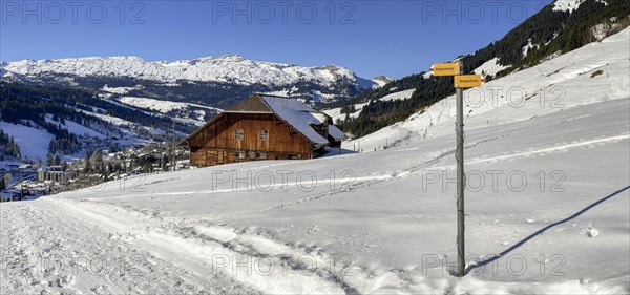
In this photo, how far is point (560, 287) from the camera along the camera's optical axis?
18.1 feet

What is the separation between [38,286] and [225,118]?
3562 centimetres

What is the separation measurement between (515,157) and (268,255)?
11255 millimetres

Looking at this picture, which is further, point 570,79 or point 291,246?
point 570,79

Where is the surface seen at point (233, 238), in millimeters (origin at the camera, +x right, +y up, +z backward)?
(-1916, -2151, -9398)

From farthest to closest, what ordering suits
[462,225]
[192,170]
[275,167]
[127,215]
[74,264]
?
[192,170], [275,167], [127,215], [74,264], [462,225]

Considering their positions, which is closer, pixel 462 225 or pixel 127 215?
pixel 462 225

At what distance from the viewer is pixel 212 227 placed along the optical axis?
33.8ft

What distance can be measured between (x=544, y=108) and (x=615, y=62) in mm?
11037

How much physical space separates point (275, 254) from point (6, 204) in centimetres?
1685

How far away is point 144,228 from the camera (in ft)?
36.2

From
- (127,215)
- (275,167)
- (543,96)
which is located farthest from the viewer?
(543,96)

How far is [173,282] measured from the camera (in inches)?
285

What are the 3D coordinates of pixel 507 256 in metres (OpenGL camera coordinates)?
(3.29, -1.87, -6.82)

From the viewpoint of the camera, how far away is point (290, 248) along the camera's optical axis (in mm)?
8297

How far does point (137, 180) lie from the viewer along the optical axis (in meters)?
27.1

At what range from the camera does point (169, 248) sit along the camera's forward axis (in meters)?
9.31

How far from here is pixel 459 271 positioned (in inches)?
246

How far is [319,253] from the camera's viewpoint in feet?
25.8

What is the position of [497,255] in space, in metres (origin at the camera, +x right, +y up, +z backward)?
(3.16, -1.88, -6.92)

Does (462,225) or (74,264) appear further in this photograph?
(74,264)

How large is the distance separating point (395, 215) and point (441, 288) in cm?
409

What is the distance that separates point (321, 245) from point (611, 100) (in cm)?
3011
